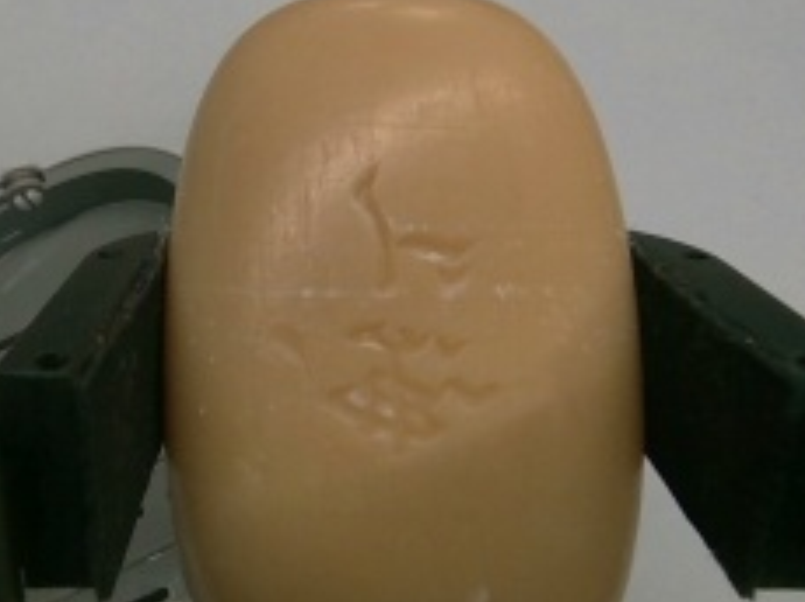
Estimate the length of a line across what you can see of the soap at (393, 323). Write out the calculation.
Physical size: about 4.9 cm
Edge pixels: (169, 323), (635, 323)
Apparent size = 635 - 169 = 466 px
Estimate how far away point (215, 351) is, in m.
0.076
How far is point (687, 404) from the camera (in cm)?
8.0
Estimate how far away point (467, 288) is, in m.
0.074
